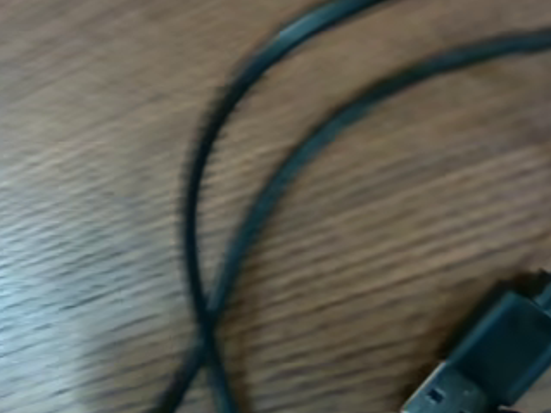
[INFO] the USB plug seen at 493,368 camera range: 10.0 centimeters
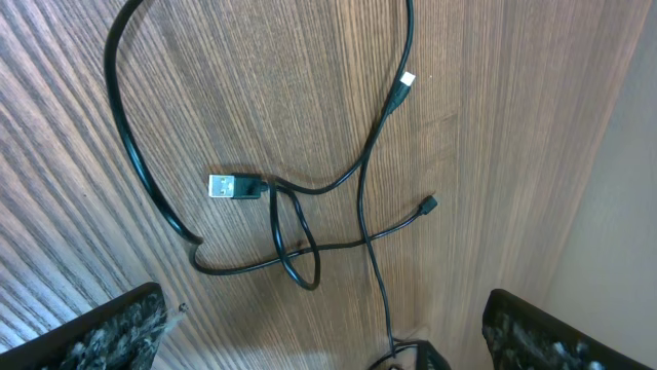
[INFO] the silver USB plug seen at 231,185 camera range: 18.7 centimeters
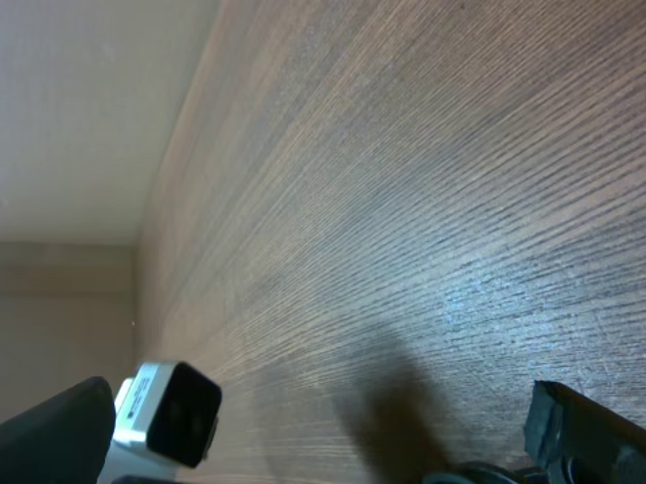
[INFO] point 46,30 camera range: 47.3 centimeters
